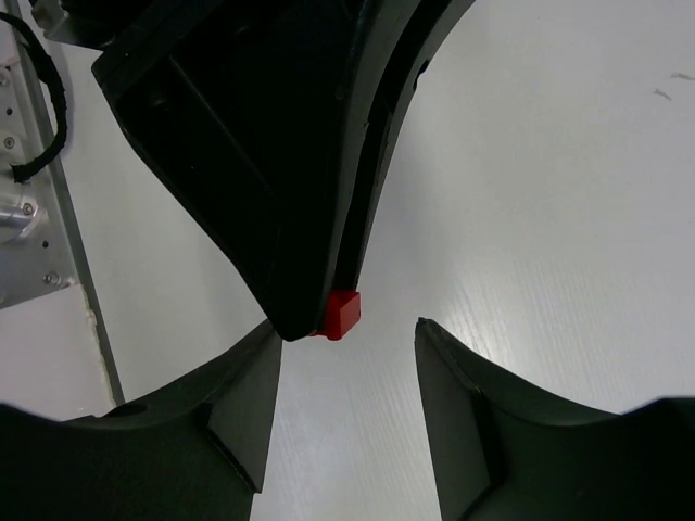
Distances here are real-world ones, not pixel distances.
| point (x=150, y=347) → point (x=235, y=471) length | 30.6 centimeters |
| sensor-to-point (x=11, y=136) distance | 35.6 centimeters |
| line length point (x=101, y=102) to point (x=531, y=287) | 37.9 centimeters |
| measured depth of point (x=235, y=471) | 8.7 centimeters |
